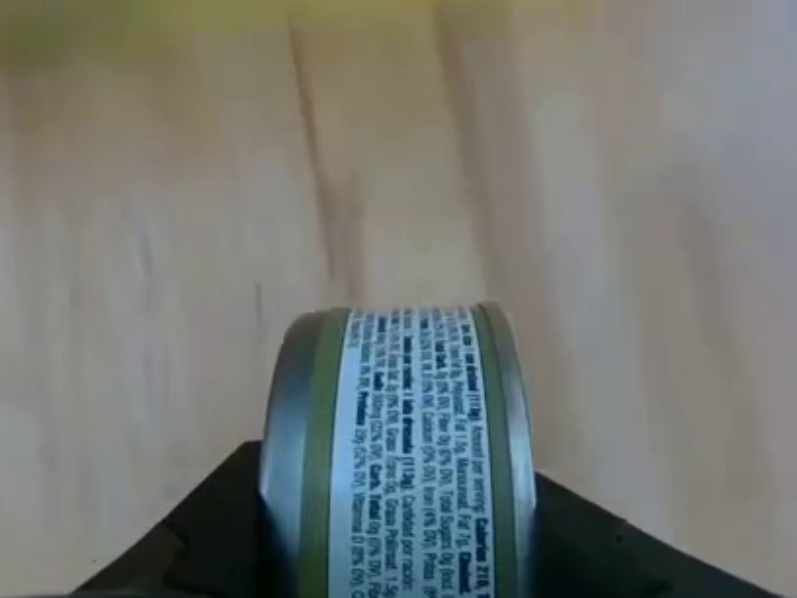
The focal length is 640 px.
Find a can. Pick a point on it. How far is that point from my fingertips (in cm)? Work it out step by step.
Where the fingertips would meet: at (378, 469), depth ~ 11.0 cm
Can: at (399, 479), depth ~ 7.6 cm
Forward = object depth - fingertip depth = 7.6 - 11.0 = -3.4 cm
Right of the fingertips ~ -0.1 cm
Down from the fingertips ~ -0.4 cm
Total distance = sqrt(forward**2 + right**2 + down**2) = sqrt((-3.4)**2 + (-0.1)**2 + (-0.4)**2) = 3.4 cm
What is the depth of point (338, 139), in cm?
20.0
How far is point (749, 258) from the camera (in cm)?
19.9
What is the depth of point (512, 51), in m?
0.204
